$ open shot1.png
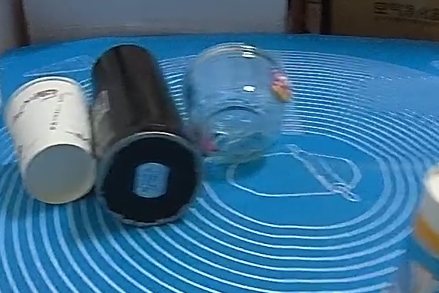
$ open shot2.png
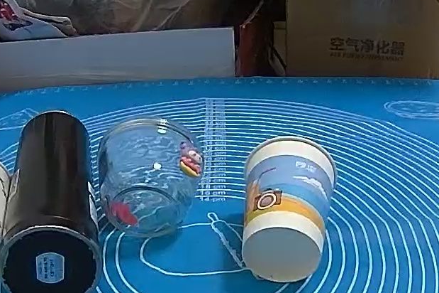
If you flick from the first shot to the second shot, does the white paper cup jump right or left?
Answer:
right
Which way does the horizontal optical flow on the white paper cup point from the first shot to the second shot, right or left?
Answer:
right
